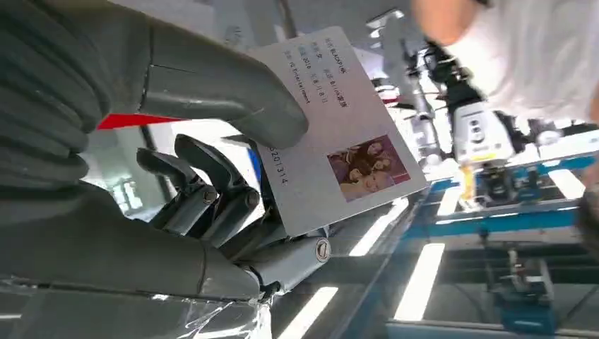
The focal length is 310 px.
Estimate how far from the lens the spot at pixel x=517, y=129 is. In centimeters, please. About 165.5 centimeters
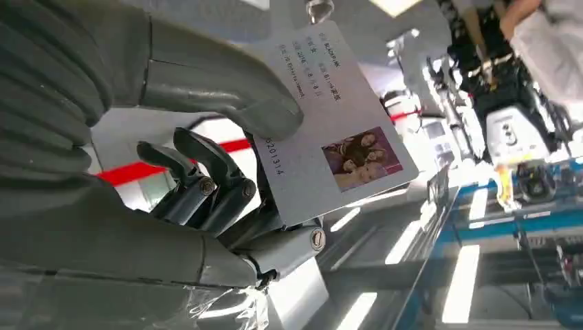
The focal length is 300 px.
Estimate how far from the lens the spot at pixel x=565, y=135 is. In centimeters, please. About 171.0 centimeters
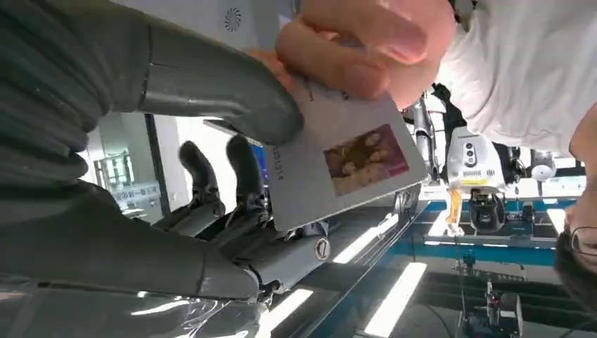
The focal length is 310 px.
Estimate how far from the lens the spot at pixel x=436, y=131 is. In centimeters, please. About 192.5 centimeters
